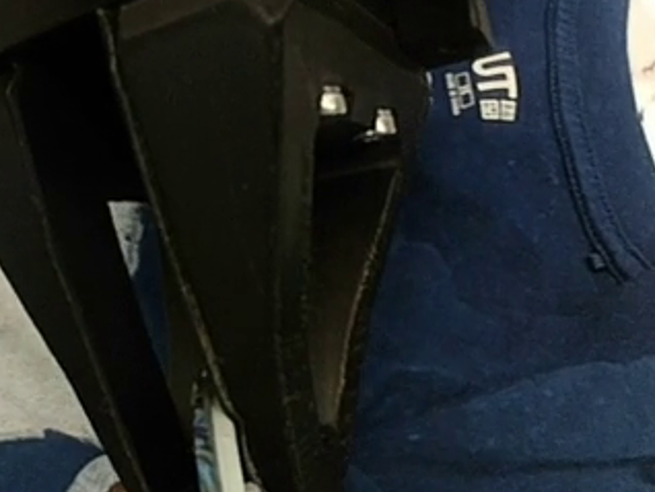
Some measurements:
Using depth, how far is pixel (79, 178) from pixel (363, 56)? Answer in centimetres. Roughly 4.3 centimeters.
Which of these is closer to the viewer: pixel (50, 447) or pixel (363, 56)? Pixel (363, 56) is nearer.
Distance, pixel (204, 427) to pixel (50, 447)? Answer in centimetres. ~8.6 centimeters
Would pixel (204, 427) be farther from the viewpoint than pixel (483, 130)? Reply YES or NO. NO
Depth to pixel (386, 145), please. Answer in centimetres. Somewhere near 11.0 centimeters.
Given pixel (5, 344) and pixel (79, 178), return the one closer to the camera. Pixel (79, 178) sits closer.
